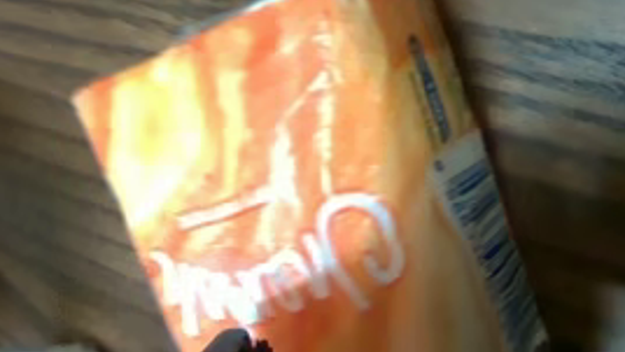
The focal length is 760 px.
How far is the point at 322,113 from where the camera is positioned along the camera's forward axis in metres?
0.09

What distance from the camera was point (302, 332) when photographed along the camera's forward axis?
0.328ft

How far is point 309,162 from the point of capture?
93mm

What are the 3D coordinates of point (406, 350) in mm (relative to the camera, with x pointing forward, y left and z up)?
(93, -12, -21)

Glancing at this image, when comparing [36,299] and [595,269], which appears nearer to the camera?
[595,269]

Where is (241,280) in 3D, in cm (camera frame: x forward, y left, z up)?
(10.4, 0.9, -1.4)

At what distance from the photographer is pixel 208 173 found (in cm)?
10.3

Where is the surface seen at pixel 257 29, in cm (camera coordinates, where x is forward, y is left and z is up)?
(9.5, 0.7, 1.8)

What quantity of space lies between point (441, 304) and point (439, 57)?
0.03 meters

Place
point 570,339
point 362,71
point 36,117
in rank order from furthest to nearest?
point 36,117 → point 570,339 → point 362,71

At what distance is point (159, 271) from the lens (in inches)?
4.44

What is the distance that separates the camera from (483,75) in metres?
0.11

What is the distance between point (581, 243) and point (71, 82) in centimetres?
10.6

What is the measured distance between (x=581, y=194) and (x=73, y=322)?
124 millimetres

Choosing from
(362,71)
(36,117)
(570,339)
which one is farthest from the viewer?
(36,117)

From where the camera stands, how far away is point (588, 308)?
109 mm

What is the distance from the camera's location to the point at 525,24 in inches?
4.00

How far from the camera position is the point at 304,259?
9.7 centimetres

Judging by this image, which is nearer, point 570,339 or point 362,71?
point 362,71

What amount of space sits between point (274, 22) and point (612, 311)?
63mm

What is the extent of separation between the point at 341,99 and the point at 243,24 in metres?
0.02
